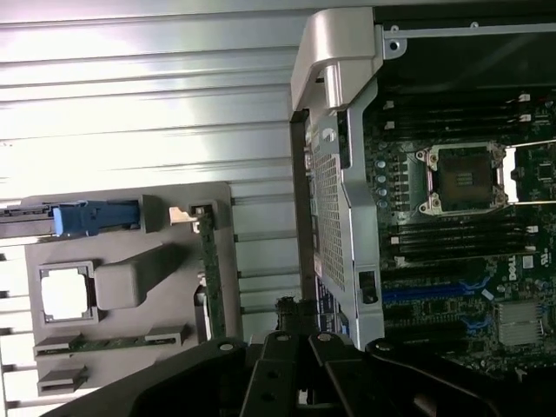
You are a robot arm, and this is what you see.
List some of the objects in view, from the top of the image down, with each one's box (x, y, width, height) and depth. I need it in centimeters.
open computer chassis: [292, 2, 264, 373]; 35.7 cm
green computer motherboard: [364, 88, 192, 287]; 35.9 cm
gray foam tray: [22, 182, 220, 205]; 36.4 cm
blue plastic latch part: [52, 201, 88, 35]; 22.6 cm

